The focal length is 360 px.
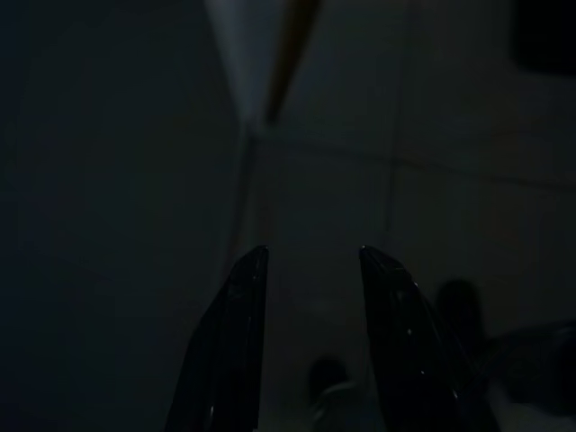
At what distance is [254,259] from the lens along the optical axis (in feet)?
0.31

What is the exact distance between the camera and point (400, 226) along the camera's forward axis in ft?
2.21

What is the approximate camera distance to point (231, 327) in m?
0.07

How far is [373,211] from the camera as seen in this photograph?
67.8cm

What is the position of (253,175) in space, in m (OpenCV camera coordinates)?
(-0.065, -0.080, 0.675)

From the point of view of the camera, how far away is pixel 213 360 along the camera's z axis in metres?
0.07

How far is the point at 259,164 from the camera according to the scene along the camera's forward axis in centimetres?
68.0

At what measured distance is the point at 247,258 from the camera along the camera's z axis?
97mm

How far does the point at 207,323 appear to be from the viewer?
0.247 ft

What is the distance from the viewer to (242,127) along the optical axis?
2.235 ft

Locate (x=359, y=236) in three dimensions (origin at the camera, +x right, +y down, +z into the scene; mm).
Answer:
(132, 34, 670)
